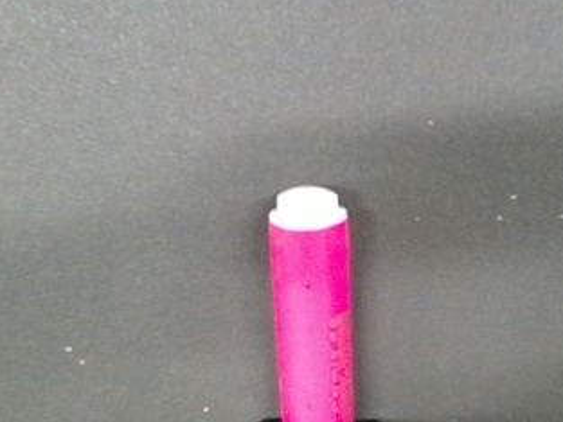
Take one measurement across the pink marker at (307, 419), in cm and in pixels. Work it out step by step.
Actual size ≈ 1.5 cm
Endpoints: (283, 420), (353, 419)
Size in pixels = √((353 − 283)² + (420 − 419)²) = 70 px
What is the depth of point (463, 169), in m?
0.142
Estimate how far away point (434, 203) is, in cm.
14.4
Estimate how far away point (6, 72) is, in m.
0.137
